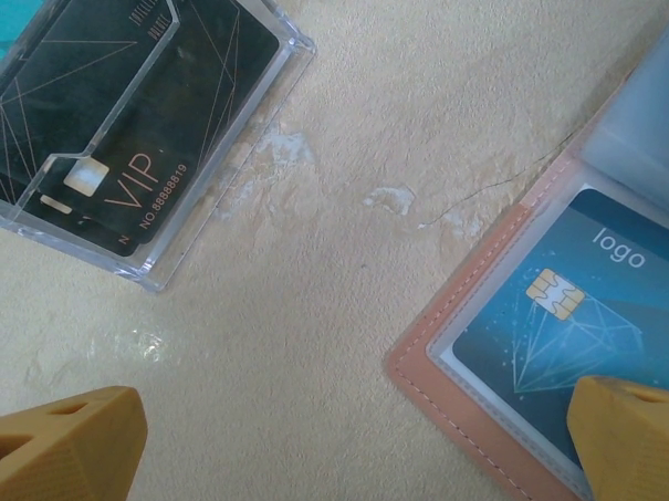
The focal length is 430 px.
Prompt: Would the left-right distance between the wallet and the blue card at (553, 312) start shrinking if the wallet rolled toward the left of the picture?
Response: no

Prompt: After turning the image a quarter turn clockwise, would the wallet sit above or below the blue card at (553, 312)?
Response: above

